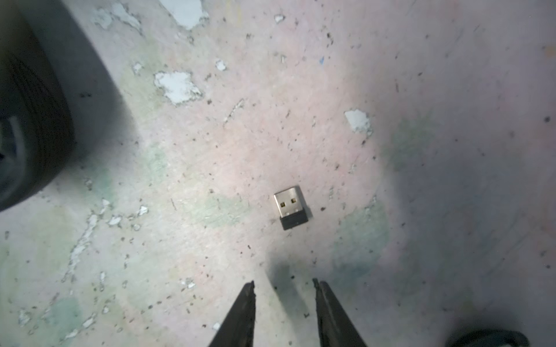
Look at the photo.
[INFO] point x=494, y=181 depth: 0.11 m
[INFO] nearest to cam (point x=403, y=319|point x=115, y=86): point x=115, y=86
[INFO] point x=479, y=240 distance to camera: 0.12 m
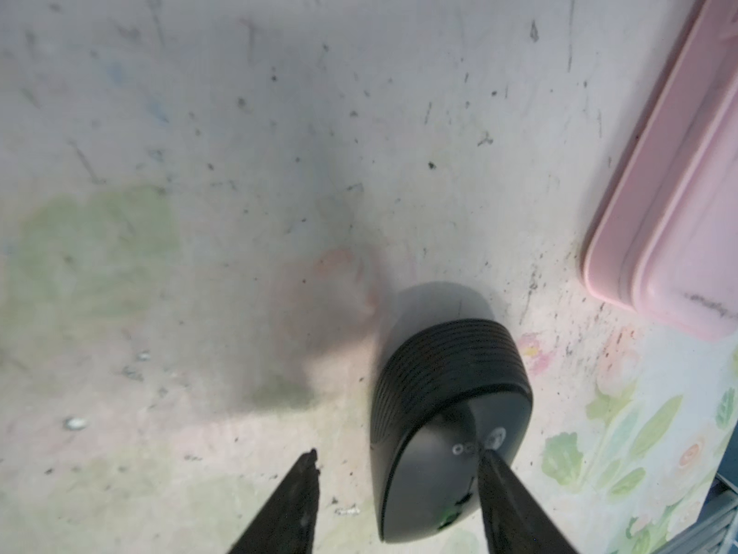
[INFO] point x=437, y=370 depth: 0.10 m
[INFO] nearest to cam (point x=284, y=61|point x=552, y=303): point x=284, y=61
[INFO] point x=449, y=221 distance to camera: 0.11 m
